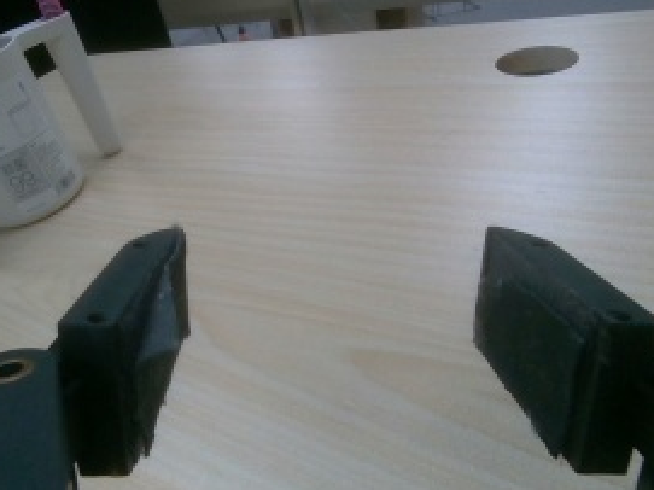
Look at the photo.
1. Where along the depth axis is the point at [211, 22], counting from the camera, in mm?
1790 millimetres
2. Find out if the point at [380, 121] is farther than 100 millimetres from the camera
yes
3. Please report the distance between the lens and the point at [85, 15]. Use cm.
113.7 centimetres
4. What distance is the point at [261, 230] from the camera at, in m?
0.257 metres
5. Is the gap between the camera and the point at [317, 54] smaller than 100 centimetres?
yes
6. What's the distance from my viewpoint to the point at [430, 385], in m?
0.172 metres
